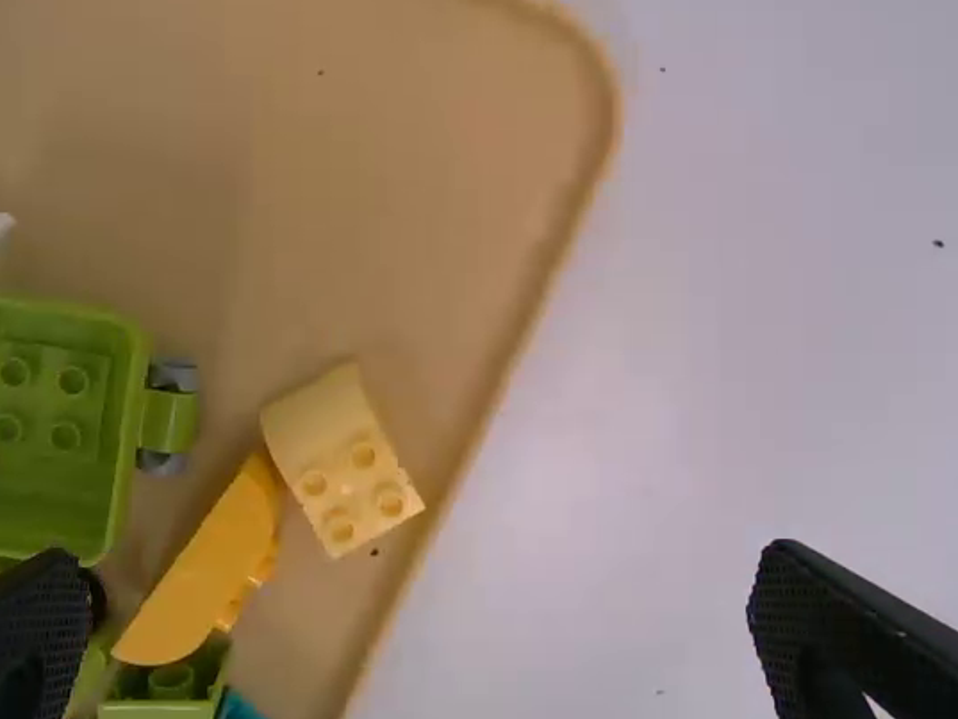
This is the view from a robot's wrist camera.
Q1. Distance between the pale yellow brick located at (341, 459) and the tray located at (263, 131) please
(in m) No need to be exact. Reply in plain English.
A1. Just about 0.10 metres.

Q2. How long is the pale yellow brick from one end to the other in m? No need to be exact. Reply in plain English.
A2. Best guess, 0.05 metres.

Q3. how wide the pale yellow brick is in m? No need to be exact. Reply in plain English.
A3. 0.03 metres

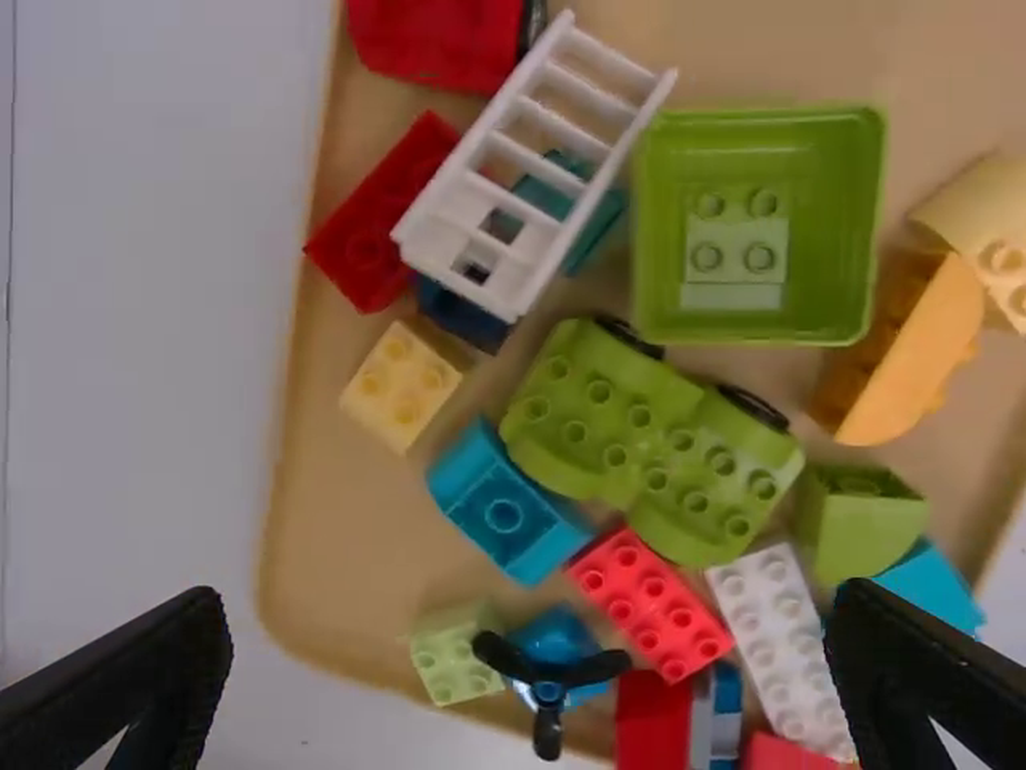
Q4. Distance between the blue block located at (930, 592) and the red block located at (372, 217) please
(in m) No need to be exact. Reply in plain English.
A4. Just about 0.22 metres.

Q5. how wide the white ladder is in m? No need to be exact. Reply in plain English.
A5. 0.04 metres

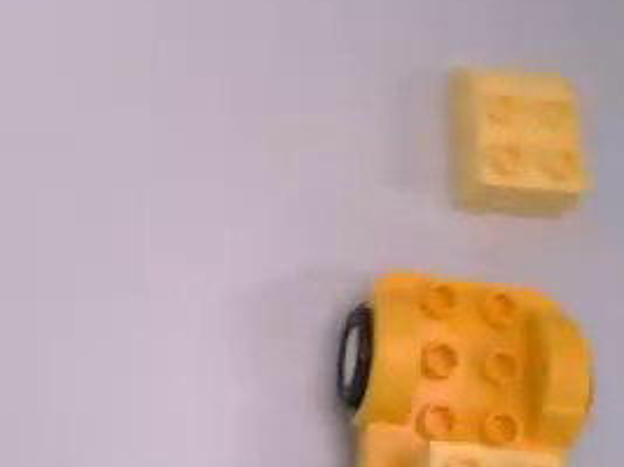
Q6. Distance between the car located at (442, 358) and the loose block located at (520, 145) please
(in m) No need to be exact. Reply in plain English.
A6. Just about 0.07 metres.

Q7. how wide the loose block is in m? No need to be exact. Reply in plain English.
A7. 0.04 metres

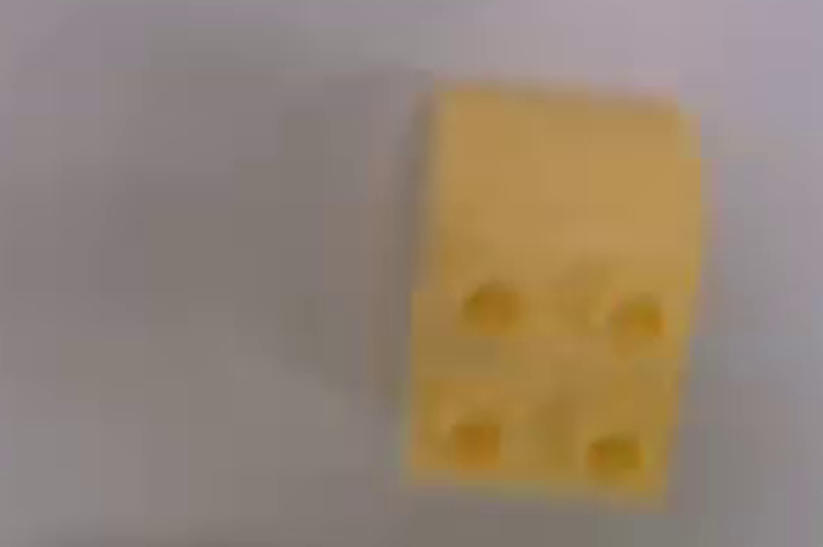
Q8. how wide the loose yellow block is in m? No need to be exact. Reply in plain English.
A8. 0.03 metres

